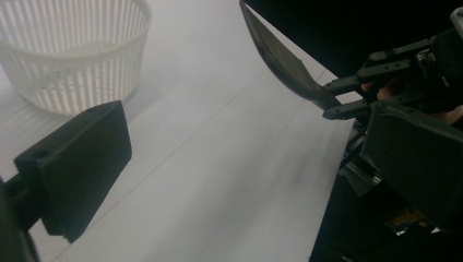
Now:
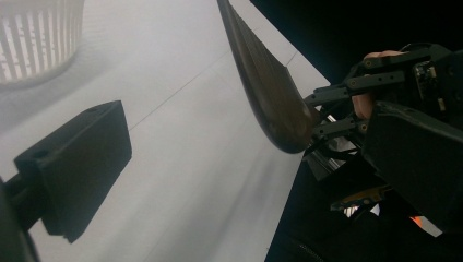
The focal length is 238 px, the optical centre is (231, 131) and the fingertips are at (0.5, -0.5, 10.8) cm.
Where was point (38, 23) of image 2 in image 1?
[109, 67]
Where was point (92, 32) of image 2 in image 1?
[147, 69]
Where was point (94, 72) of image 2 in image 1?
[149, 101]
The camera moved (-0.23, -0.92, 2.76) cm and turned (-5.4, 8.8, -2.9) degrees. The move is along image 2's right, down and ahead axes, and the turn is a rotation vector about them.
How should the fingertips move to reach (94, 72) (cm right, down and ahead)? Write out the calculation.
In image 1: (149, 101)
Lens distortion: small
Corrected for the turn = (149, 101) rotated by (5.4, -8.8, 2.9) degrees = (106, 69)
Parallax in x = 106 − 94 = 12 px
Pixels from centre = 106 − 231 = -125 px
Depth = (focal length × move right − pixels from centre × move ahead) / parallax = (238 × (-0.23) − (-125) × 2.76) / 12 = (-54.74 − (-345)) / 12 = 290.26 / 12 = 24.2 cm
Right of the camera ≈ -14.1 cm
Down from the camera ≈ -6.0 cm
Offset = (right, down, depth) − fingertips = (-14.1, -6.0, 24.2) − (0.5, -0.5, 10.8) = (-14.6, -5.5, 13.4) cm
Is that point where the fingertips would close? no
